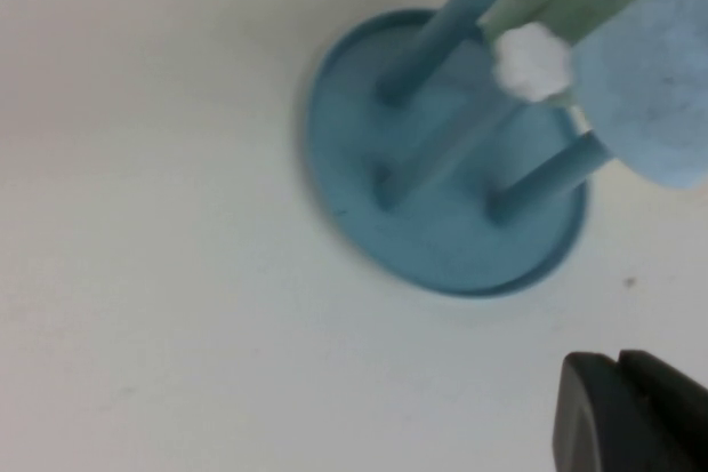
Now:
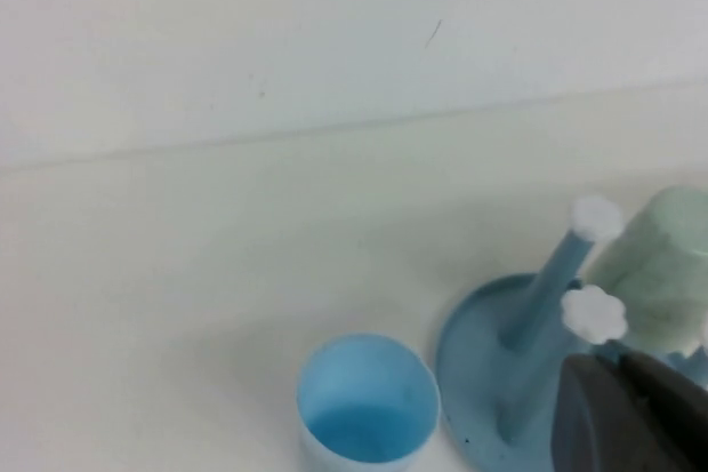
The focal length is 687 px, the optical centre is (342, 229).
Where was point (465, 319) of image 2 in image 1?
[341, 67]
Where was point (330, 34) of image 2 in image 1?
out of view
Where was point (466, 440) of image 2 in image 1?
[341, 211]
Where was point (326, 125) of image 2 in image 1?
out of view
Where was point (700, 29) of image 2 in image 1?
out of view
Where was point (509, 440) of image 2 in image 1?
[390, 210]
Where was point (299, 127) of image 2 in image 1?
out of view
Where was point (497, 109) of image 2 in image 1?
out of view
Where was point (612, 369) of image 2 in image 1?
on the gripper
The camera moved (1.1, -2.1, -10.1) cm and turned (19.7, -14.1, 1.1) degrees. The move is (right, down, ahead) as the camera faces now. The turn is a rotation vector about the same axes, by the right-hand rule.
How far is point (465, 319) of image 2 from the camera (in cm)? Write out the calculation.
Same point in image 1: (341, 67)
Lens distortion: small
Without the rotation = (341, 67) rotated by (-19.7, 14.1, -1.1) degrees = (513, 305)
Parallax in x = 513 - 465 = 48 px
Pixels from centre = 513 - 342 = 171 px
Depth = (focal length * move right - pixels from centre * move ahead) / parallax = (687 * 1.1 - 171 * (-10.1)) / 48 = (755.7 - (-1727.1)) / 48 = 2482.8 / 48 = 51.7 cm
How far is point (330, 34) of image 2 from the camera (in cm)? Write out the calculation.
Same point in image 1: out of view, so can't triangulate
Depth by eye ≈ 54.7 cm
